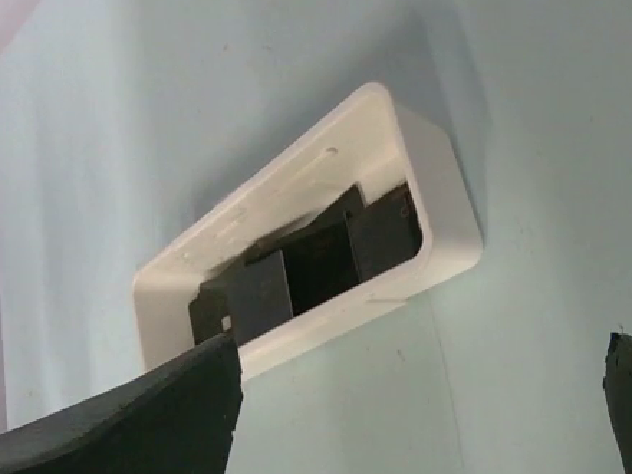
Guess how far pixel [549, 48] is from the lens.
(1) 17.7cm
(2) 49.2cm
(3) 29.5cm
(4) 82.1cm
3
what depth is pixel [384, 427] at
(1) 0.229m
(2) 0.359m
2
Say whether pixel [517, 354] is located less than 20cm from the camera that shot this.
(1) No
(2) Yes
1
